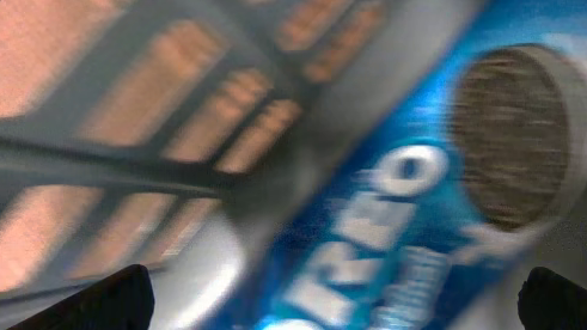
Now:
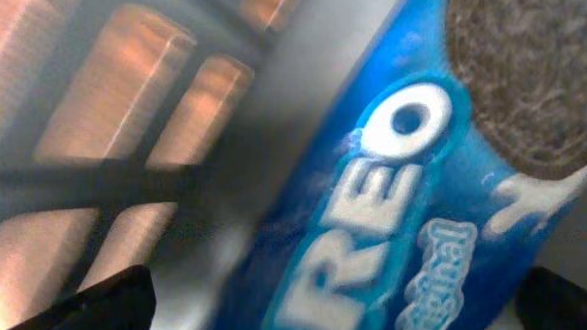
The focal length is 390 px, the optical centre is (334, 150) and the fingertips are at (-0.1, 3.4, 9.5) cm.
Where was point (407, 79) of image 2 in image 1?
[413, 139]
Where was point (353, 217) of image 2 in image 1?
[356, 234]
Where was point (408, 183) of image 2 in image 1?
[403, 216]
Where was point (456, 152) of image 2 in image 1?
[443, 199]
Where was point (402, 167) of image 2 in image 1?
[400, 204]
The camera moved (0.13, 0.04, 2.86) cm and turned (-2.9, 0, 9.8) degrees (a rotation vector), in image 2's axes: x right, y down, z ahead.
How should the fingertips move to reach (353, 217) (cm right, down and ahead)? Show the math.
Match in image 1: (356, 234)
Lens distortion: too large to triangulate
Depth by eye: about 8.9 cm
Right of the camera = (x - centre x) * depth / focal length = (353 - 334) * 8.9 / 390 = 0.4 cm
Down from the camera = (y - centre y) * depth / focal length = (217 - 150) * 8.9 / 390 = 1.5 cm
Offset = (right, down, depth) - fingertips = (0.4, 1.5, 8.9) - (-0.1, 3.4, 9.5) = (0.5, -1.9, -0.6) cm
Between the fingers? no
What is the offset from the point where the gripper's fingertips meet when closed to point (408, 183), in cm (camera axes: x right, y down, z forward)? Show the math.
Match in image 1: (403, 216)
Lens distortion: too large to triangulate
Depth by eye: about 8.7 cm
Right of the camera = (x - centre x) * depth / focal length = (408 - 334) * 8.7 / 390 = 1.7 cm
Down from the camera = (y - centre y) * depth / focal length = (183 - 150) * 8.7 / 390 = 0.7 cm
Offset = (right, down, depth) - fingertips = (1.7, 0.7, 8.7) - (-0.1, 3.4, 9.5) = (1.8, -2.7, -0.8) cm
Between the fingers? no
